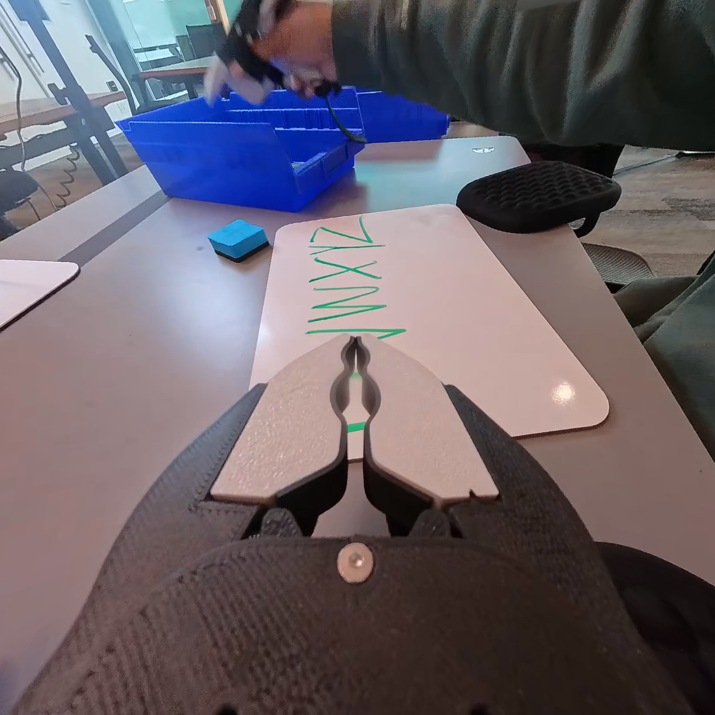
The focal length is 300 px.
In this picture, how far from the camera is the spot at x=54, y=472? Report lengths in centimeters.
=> 18.7 cm
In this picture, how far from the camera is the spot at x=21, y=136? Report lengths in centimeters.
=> 153.2 cm
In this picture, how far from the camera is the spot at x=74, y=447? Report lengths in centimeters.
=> 19.8 cm
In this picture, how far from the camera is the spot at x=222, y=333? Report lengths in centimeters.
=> 26.0 cm
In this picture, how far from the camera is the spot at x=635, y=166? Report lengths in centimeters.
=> 220.9 cm
